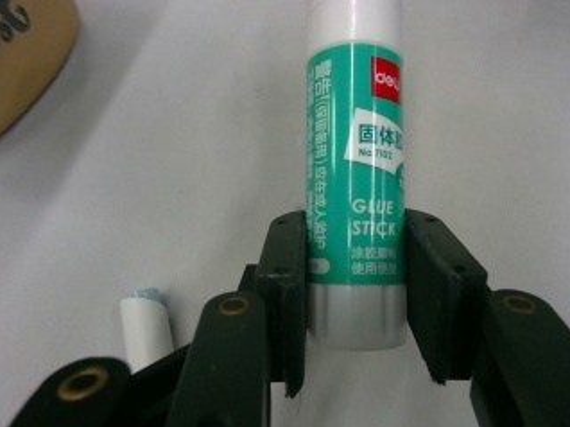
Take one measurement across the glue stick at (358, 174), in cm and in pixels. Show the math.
Real size ≈ 2.0 cm
Opposite edges: (306, 175), (401, 174)
Size in pixels = √((401 - 306)² + (175 - 174)²) = 95 px
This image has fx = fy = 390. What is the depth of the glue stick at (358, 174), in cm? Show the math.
Depth = focal length × real size / size in pixels = 390 × 2.0 / 95 = 8.2 cm
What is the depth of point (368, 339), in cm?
7.6
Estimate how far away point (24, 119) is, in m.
0.140
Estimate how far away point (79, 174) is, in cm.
13.6
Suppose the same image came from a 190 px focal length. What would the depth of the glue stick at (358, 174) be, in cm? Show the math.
Depth = focal length × real size / size in pixels = 190 × 2.0 / 95 = 4.0 cm
